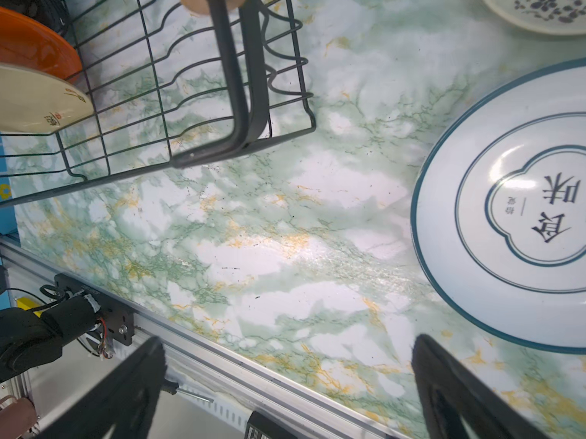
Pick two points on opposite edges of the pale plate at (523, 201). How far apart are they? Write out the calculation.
True span ~ 17.5 cm
Edges: (522, 77), (522, 344)
Span in the image = 344 - 77 = 267 px
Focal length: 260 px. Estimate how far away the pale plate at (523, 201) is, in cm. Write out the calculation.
Depth = focal length * true span / span in the image = 260 * 17.5 / 267 = 17.0 cm
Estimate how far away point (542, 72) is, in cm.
15.5
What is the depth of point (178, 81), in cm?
30.5
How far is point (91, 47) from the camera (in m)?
0.346
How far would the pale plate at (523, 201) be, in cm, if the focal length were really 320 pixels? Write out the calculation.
Depth = focal length * true span / span in the image = 320 * 17.5 / 267 = 21.0 cm
